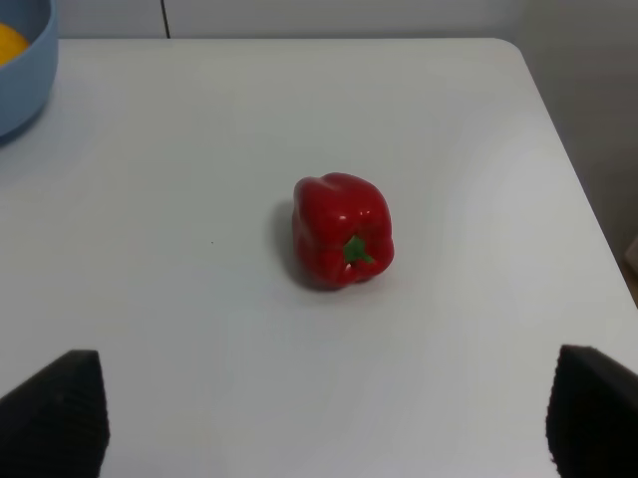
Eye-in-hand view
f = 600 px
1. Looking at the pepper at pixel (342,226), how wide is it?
73 millimetres
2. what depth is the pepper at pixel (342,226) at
423 millimetres
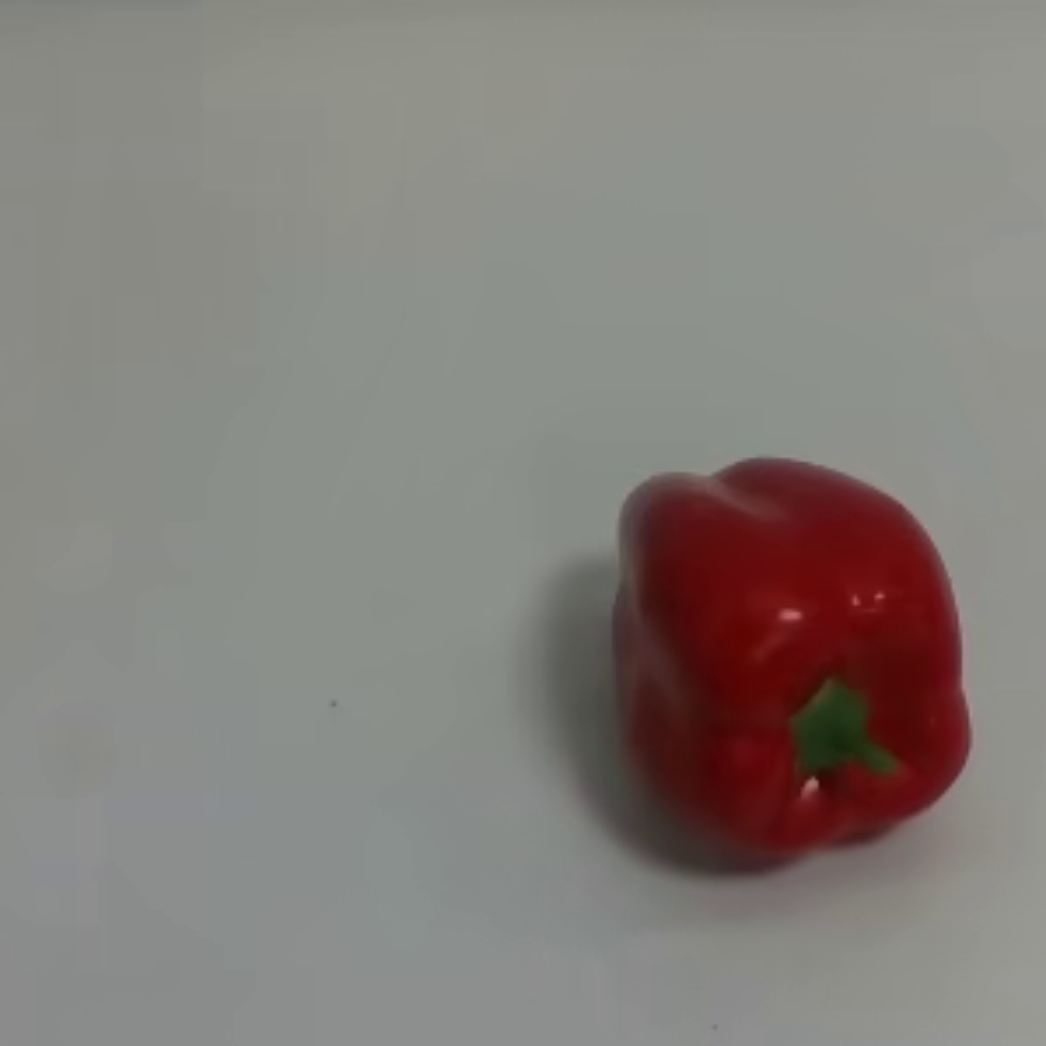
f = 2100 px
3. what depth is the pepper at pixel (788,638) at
423 millimetres
